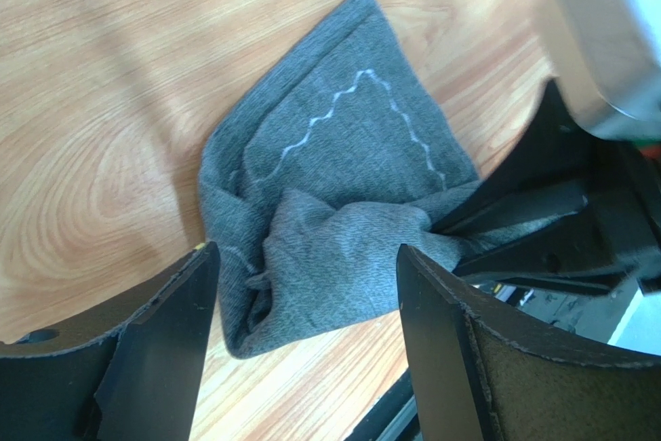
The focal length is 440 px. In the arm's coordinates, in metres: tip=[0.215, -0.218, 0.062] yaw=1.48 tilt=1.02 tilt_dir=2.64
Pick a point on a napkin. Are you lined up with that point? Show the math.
Napkin: at (348, 146)
Going straight down, the gripper lands at: (267, 250)
Offset right in the image ≈ 0.056 m
Offset up in the image ≈ 0.048 m
Image right, in the arm's axes = (cos(yaw), sin(yaw)) = (cos(1.48), sin(1.48)) = (0.091, 0.996)
Image up, in the arm's axes = (-sin(yaw), cos(yaw)) = (-0.996, 0.091)
Move = offset right × image right + offset up × image up = 0.056 × (0.091, 0.996) + 0.048 × (-0.996, 0.091) = (-0.043, 0.060) m
Goal = tip + move = (0.215, -0.218) + (-0.043, 0.060) = (0.172, -0.158) m
Distance to move = √((-0.043)² + 0.060²) = 0.074 m
Lined up (within 0.02 m)? 0.074 ≥ 0.02, so no
